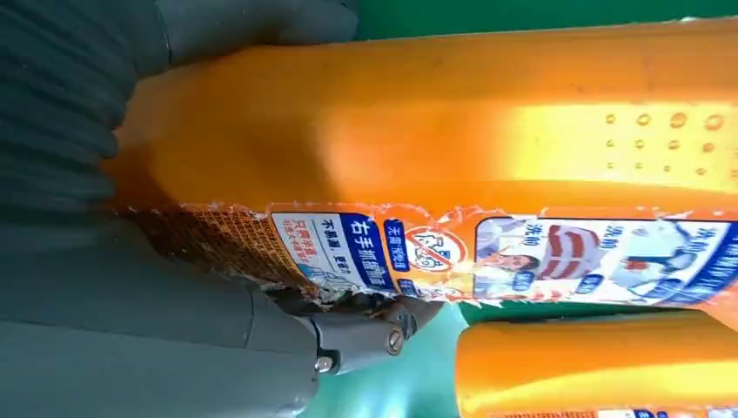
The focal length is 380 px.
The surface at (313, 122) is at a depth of 0.085 m.
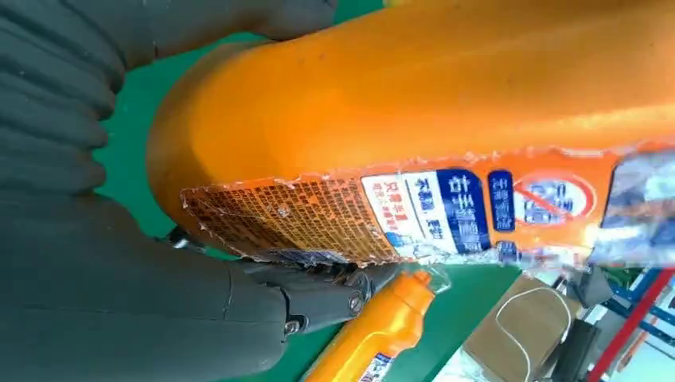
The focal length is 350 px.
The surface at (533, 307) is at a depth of 0.699 m.
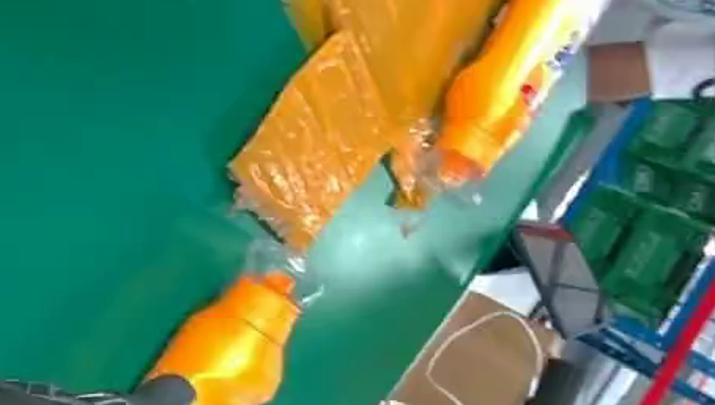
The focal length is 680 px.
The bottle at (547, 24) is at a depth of 0.558 m.
